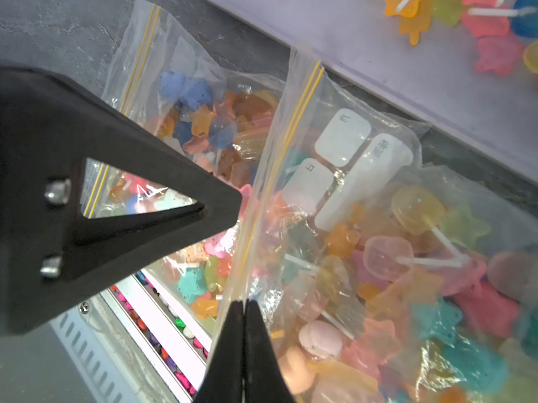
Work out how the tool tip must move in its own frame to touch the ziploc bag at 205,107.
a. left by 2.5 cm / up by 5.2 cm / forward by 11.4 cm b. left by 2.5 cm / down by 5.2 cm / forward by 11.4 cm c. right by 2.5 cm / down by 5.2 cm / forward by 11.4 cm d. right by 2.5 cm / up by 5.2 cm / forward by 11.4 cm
a. left by 2.5 cm / up by 5.2 cm / forward by 11.4 cm
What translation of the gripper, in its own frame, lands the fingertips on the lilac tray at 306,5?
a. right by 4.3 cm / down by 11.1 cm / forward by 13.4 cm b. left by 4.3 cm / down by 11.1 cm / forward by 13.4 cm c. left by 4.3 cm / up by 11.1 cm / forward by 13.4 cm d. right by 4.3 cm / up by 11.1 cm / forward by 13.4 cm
d. right by 4.3 cm / up by 11.1 cm / forward by 13.4 cm
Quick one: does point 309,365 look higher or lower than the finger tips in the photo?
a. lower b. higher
a. lower
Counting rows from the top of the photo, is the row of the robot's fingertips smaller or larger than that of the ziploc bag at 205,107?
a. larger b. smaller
a. larger
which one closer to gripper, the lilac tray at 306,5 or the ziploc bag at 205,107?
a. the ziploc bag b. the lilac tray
a. the ziploc bag
